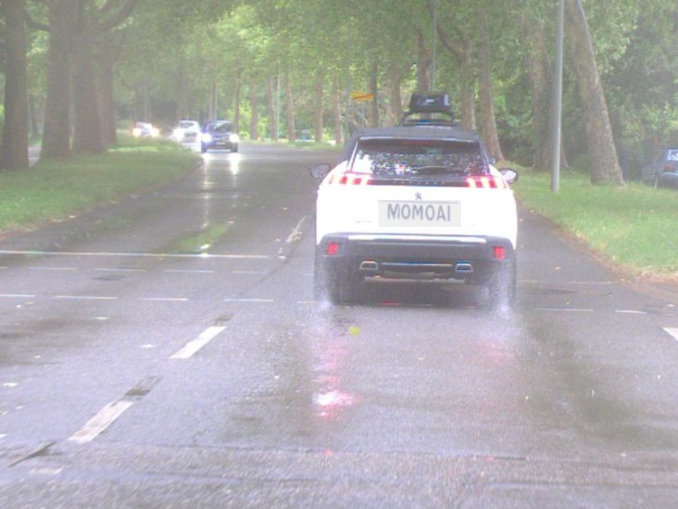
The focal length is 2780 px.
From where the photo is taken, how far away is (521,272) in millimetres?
23244

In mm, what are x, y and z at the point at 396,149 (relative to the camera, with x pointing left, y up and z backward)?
(-480, 872, -23305)

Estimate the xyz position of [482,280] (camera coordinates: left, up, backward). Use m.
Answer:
(-1.21, -0.22, -23.37)

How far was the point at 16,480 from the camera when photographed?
39.1ft

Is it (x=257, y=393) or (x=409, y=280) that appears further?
(x=409, y=280)

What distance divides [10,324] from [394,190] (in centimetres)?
391

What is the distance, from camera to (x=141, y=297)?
24.3 meters

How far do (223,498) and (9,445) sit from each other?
2156 millimetres

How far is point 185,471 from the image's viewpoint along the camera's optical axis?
12307mm

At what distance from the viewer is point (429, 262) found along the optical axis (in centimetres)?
2317

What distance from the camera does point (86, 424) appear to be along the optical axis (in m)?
13.9

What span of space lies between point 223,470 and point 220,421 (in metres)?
1.54

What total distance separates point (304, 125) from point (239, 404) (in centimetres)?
819

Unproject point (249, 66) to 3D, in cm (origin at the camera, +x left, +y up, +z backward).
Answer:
(74, 155, -2319)

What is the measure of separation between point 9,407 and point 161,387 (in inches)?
52.0

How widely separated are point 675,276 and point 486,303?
5621 mm

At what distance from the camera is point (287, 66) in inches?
909

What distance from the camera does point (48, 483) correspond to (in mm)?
11908

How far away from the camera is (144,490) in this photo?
11.7 metres
